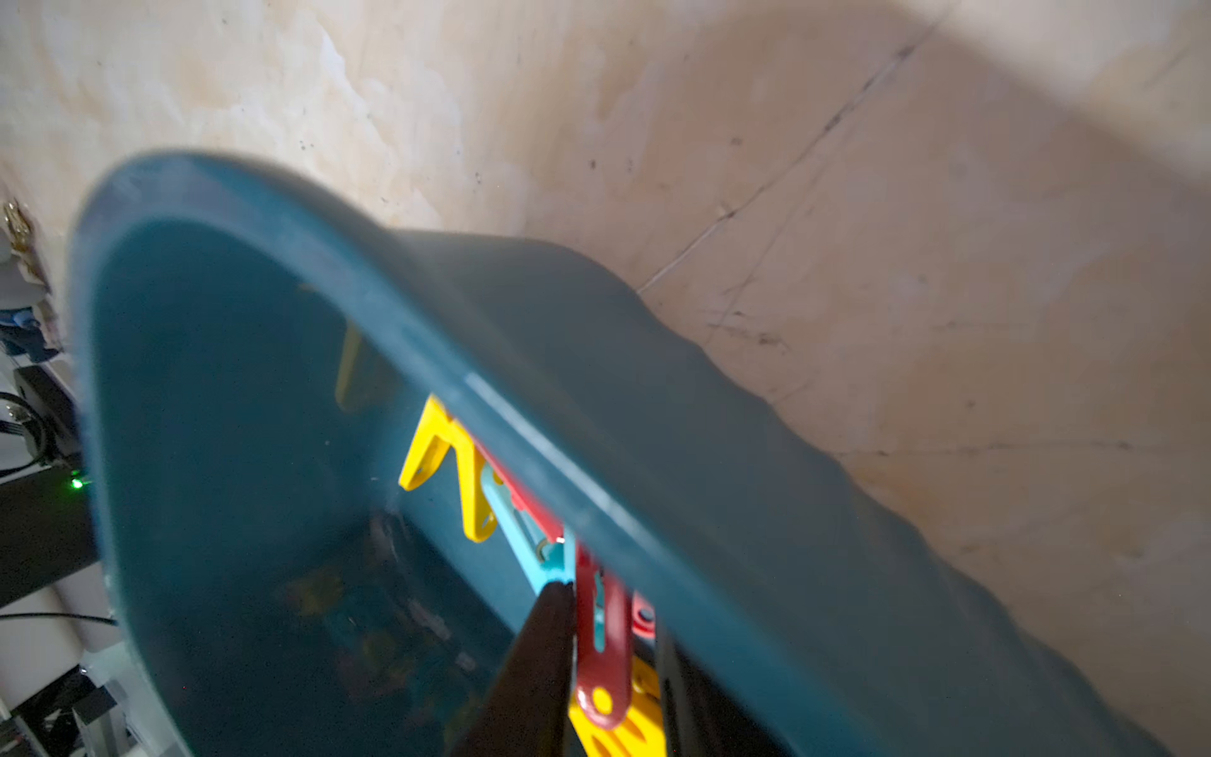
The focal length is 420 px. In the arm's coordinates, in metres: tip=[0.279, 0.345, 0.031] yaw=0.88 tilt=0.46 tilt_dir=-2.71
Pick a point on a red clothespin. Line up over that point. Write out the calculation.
Red clothespin: pixel (603, 682)
Going straight down, the gripper lands at: (609, 615)
Error right in the image ≈ 0.004 m
Error up in the image ≈ -0.005 m
Image right, in the arm's axes = (cos(yaw), sin(yaw)) = (cos(0.88), sin(0.88)) = (0.637, 0.771)
Image up, in the arm's axes = (-sin(yaw), cos(yaw)) = (-0.771, 0.637)
Move = error right × image right + error up × image up = 0.004 × (0.637, 0.771) + (-0.005) × (-0.771, 0.637) = (0.006, 0.000) m
Goal = tip + move = (0.279, 0.345) + (0.006, 0.000) = (0.285, 0.345) m
Distance to move = √(0.006² + 0.000²) = 0.006 m
Lined up before moving (within 0.02 m)? 0.006 < 0.02, so yes
